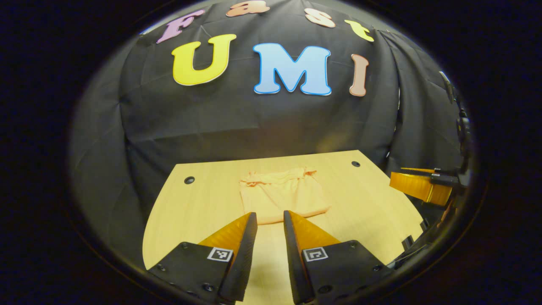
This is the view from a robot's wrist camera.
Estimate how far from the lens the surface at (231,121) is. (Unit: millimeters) About 650 millimeters
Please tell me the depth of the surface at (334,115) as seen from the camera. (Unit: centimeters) About 66.4 centimeters
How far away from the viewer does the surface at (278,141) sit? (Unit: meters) About 0.740 meters
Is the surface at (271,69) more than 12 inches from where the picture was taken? Yep
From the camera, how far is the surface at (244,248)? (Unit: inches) About 3.1 inches
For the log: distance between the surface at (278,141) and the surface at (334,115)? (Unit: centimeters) About 36.2 centimeters
